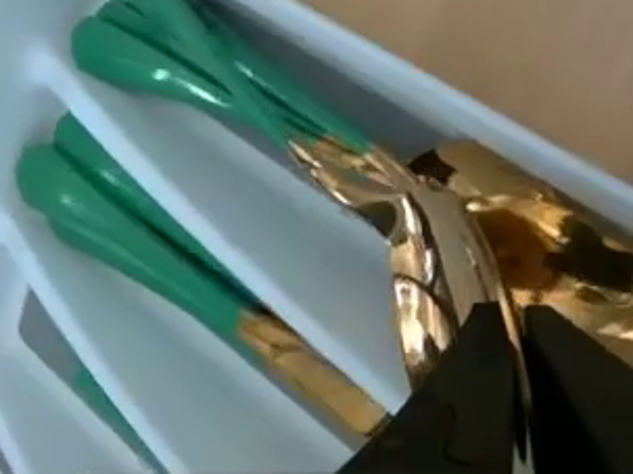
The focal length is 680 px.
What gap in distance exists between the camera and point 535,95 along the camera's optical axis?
0.16 m

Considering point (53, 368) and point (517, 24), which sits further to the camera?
point (53, 368)

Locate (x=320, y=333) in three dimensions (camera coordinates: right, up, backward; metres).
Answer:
(0.002, -0.023, -0.168)

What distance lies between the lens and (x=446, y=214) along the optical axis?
4.59 inches

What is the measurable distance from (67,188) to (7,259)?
4.2 centimetres

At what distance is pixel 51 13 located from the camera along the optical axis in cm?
22.4

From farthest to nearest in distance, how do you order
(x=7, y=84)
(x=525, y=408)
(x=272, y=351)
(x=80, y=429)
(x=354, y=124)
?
(x=80, y=429), (x=7, y=84), (x=272, y=351), (x=354, y=124), (x=525, y=408)

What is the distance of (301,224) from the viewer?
0.19m

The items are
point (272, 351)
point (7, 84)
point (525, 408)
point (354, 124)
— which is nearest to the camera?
point (525, 408)

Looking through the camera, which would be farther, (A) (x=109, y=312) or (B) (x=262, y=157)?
(A) (x=109, y=312)

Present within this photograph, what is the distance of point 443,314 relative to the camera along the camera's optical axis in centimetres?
10.9

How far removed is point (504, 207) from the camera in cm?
13.5

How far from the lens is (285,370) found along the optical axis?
0.20m

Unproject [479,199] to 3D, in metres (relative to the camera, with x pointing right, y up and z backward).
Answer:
(0.034, 0.008, -0.137)

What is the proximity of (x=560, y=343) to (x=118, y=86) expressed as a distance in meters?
0.18

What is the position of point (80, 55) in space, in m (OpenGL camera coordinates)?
(-0.073, 0.057, -0.227)

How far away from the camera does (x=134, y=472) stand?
0.25 meters

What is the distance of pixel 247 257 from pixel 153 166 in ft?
0.14

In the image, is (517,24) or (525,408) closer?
(525,408)

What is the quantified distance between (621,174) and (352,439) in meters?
0.10

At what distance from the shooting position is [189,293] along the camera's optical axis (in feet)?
0.73
